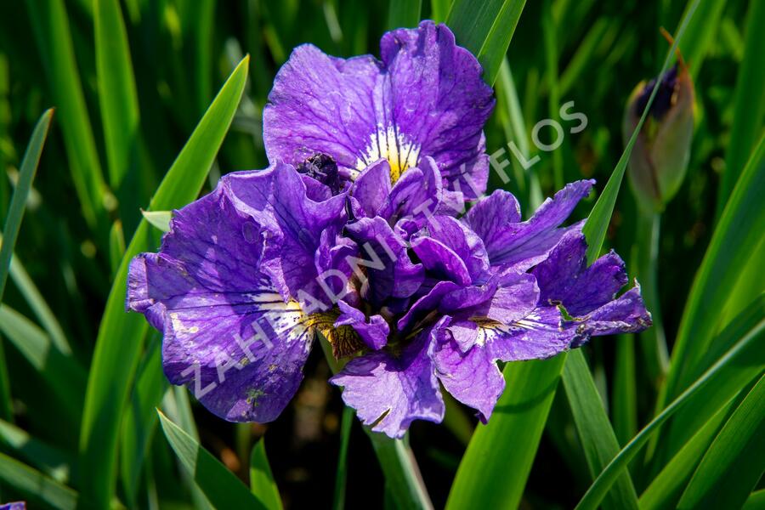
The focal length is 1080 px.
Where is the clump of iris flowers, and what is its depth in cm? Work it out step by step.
Pixel: (374, 251)
Opposite edges: (132, 285), (578, 225)
Span in pixels = sqrt((578 - 132)^2 + (285 - 225)^2) = 450 px
Real span ≈ 10.5 cm
Depth = focal length * real span / span in pixels = 1080 * 10.5 / 450 = 25.2 cm
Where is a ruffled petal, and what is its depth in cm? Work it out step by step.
Pixel: (221, 312)
Opposite edges: (178, 212), (267, 421)
Span in pixels = sqrt((267 - 178)^2 + (421 - 212)^2) = 227 px
Real span ≈ 5.2 cm
Depth = focal length * real span / span in pixels = 1080 * 5.2 / 227 = 24.7 cm
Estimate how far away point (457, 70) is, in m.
0.27
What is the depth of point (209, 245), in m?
0.24
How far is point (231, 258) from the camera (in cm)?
24.7
